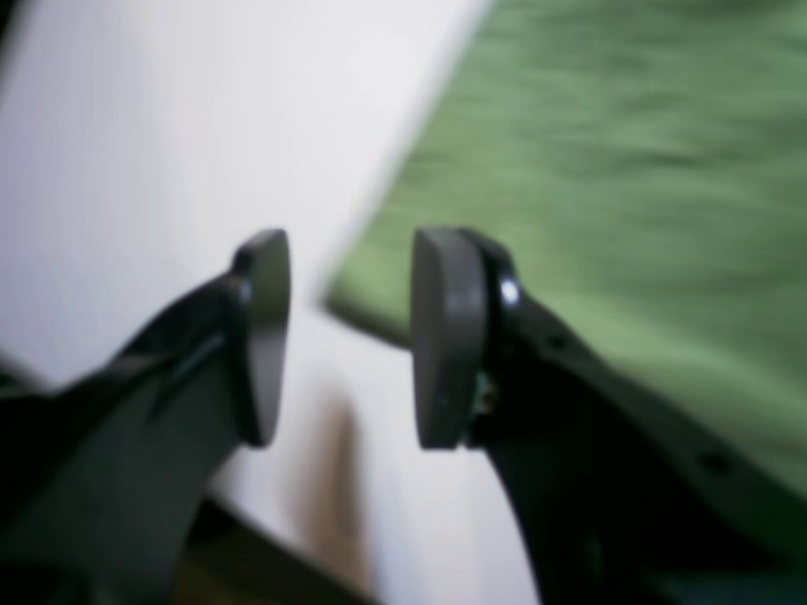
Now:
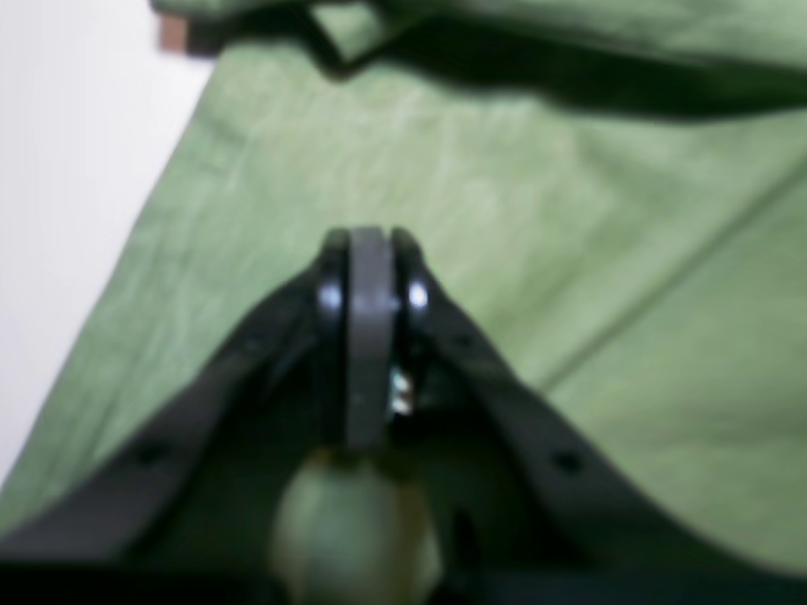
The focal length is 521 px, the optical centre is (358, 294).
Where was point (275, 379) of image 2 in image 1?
on the gripper
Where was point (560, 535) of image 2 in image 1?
on the gripper
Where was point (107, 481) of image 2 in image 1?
on the gripper
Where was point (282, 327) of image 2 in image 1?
on the gripper
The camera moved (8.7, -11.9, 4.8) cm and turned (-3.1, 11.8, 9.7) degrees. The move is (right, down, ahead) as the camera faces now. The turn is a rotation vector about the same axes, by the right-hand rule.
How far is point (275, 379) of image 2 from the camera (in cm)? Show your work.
Match in image 1: it moves with the camera, so can't triangulate
Estimated depth ≈ 8.4 cm
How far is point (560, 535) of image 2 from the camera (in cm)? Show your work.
Match in image 1: it moves with the camera, so can't triangulate
Estimated depth ≈ 5.5 cm
